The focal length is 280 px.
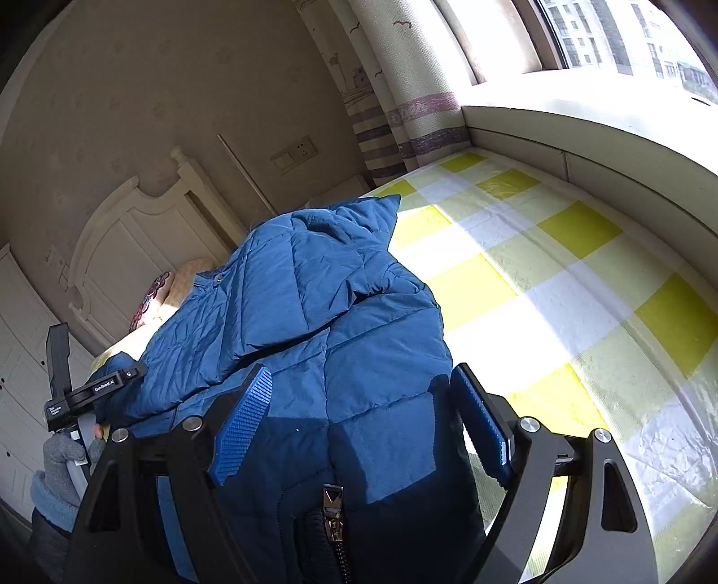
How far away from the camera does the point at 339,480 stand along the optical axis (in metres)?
0.108

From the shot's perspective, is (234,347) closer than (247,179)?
Yes

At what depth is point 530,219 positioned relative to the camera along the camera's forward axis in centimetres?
19.7

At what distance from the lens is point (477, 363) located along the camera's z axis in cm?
14.0

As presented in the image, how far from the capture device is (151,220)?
978mm

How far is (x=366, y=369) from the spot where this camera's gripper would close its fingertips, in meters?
0.016

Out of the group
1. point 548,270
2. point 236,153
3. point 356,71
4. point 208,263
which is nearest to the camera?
point 548,270

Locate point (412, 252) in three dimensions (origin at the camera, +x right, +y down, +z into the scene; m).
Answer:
(0.046, -0.040, 0.242)

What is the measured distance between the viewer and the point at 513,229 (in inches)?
7.82

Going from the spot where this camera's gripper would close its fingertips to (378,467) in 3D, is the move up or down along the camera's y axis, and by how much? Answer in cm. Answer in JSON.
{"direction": "down", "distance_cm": 3.8}

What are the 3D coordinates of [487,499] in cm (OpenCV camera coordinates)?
(5.4, 8.7, 8.6)

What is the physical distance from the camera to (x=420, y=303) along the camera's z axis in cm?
16.0

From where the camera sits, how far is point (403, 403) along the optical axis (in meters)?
0.123

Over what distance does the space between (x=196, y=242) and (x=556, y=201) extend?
4.253 feet

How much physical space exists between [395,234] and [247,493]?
10.14 inches

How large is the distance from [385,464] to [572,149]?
28.6cm

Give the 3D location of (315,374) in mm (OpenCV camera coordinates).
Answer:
(-27, 46, 160)

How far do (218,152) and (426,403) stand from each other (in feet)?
3.885

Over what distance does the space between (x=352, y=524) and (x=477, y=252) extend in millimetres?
198

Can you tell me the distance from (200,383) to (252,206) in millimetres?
1017

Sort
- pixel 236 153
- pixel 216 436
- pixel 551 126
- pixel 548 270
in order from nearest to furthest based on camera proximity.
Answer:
1. pixel 216 436
2. pixel 548 270
3. pixel 551 126
4. pixel 236 153

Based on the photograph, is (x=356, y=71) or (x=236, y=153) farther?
(x=236, y=153)

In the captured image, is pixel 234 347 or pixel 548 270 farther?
pixel 234 347

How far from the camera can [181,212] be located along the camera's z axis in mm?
990

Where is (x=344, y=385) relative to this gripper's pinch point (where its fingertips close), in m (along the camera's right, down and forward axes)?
(-0.010, 0.011, 0.015)

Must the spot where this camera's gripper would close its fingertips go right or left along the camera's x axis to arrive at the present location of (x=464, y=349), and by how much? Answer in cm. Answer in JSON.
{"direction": "right", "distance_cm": 5.8}

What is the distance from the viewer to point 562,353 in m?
0.116
